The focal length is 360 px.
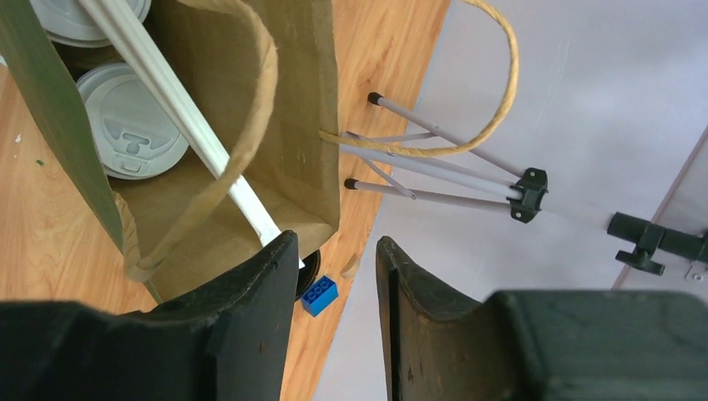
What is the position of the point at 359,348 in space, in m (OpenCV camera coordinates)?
(0.019, 0.314, 0.747)

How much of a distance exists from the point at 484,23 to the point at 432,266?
45.7 centimetres

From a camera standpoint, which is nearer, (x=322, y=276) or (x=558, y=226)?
(x=558, y=226)

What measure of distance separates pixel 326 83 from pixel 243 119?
93 mm

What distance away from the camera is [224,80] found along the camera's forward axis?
25.8 centimetres

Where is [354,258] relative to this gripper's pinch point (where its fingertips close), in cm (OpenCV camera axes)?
(1.4, 10.7, 59.6)

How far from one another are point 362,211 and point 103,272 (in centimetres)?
44.0

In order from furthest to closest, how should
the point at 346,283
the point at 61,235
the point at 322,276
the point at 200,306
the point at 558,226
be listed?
the point at 346,283
the point at 322,276
the point at 558,226
the point at 61,235
the point at 200,306

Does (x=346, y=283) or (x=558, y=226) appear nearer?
(x=558, y=226)

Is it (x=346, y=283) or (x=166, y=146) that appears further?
(x=346, y=283)

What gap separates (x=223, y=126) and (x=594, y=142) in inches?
20.85

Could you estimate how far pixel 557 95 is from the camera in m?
0.568

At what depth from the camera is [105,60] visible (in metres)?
0.277

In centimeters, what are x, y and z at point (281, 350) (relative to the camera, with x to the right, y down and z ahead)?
(-2.3, 5.2, 12.2)

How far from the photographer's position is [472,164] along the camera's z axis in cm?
64.0

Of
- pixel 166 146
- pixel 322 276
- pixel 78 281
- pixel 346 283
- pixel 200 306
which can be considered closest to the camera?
pixel 200 306

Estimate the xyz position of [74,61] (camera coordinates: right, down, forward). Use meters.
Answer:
(-0.211, -0.105, 0.272)

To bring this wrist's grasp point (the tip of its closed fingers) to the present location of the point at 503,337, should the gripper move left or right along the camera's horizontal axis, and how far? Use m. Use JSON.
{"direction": "right", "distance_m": 0.021}

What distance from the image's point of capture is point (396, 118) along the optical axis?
694mm

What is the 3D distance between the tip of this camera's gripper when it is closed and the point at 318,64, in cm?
10.0

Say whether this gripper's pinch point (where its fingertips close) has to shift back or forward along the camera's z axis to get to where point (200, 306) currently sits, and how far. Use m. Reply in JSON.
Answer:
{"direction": "back", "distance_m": 0.073}

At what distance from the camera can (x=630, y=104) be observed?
509 millimetres

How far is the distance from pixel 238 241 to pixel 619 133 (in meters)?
0.559

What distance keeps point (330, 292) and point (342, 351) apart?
18.8cm

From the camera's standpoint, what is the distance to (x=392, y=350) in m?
0.092

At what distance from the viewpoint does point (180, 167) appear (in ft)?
1.048

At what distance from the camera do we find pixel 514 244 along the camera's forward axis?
23.02 inches
